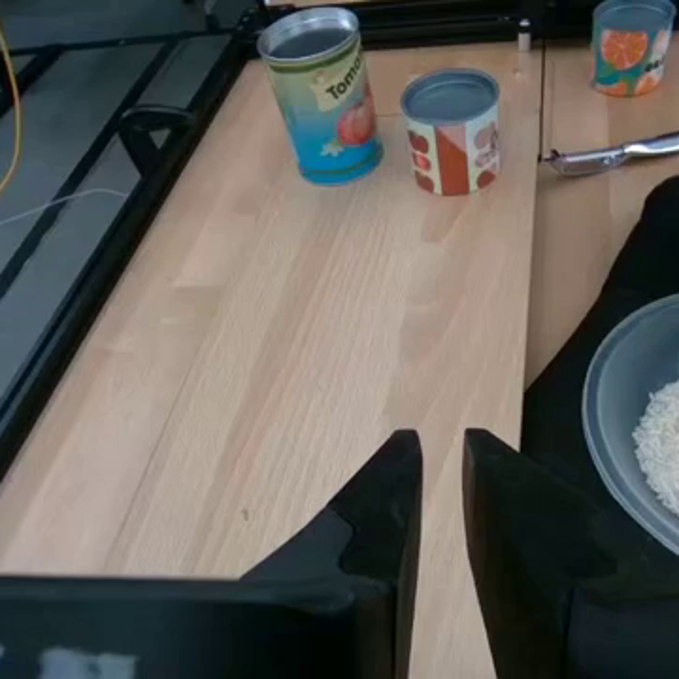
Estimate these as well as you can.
- Which vertical edge of the picture, right or left, is nearest to the utensil seen at (x=578, y=163)?
- right
- If the photo were a map with north at the top, would the tomato can seen at (x=310, y=48) be south of the utensil seen at (x=578, y=163)?
- no
- Suppose the utensil seen at (x=578, y=163) got nudged directly toward the tomato can seen at (x=310, y=48). Would it move to the left or right in the image?
- left
